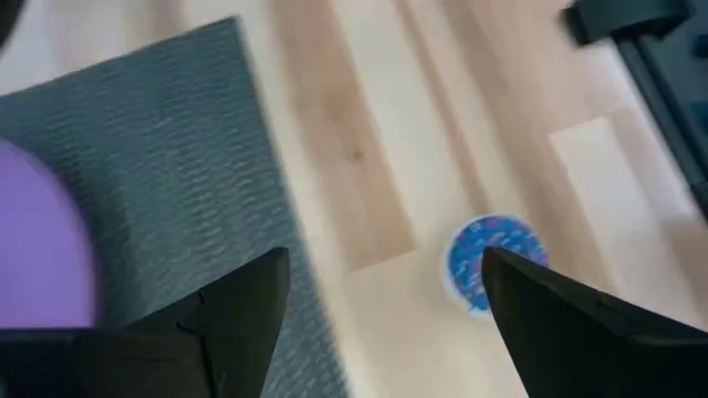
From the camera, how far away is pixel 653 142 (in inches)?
7.27

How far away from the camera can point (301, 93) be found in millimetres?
209

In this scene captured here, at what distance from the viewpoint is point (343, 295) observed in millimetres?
184

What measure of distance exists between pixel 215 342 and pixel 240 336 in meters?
0.010

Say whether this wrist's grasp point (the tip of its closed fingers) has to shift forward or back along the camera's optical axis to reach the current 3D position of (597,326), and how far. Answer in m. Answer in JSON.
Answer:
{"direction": "back", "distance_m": 0.049}

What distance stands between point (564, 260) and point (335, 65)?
163 mm

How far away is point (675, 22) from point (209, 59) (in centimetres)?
26.4

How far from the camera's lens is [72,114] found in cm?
21.9

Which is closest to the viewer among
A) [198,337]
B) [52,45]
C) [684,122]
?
[198,337]

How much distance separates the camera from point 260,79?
213 mm

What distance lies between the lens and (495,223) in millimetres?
168

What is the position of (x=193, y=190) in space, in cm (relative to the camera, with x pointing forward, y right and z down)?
(20.3, -9.3, -0.7)

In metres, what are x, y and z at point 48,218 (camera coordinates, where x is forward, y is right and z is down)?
(0.198, -0.172, 0.009)

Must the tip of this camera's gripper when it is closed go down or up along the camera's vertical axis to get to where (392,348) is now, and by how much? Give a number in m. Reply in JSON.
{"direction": "down", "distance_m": 0.053}

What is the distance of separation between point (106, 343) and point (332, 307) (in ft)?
0.490

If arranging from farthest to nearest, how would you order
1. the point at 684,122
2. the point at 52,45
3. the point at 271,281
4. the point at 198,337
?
the point at 52,45
the point at 684,122
the point at 271,281
the point at 198,337

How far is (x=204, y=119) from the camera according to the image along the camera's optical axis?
211 millimetres

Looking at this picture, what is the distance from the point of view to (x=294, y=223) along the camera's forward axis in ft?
0.636

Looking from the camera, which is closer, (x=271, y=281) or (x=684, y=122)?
(x=271, y=281)

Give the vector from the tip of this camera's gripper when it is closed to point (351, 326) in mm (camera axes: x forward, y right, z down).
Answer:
(72, -13, 44)

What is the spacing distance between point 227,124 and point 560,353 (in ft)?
0.642

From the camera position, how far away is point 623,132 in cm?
18.7

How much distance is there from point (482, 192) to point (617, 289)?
0.079 meters

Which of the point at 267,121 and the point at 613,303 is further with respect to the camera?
the point at 267,121

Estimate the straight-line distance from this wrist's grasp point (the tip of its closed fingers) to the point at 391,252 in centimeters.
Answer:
7.8

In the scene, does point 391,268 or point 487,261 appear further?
point 391,268

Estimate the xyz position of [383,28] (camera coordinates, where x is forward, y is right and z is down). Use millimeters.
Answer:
(212, 16, -104)
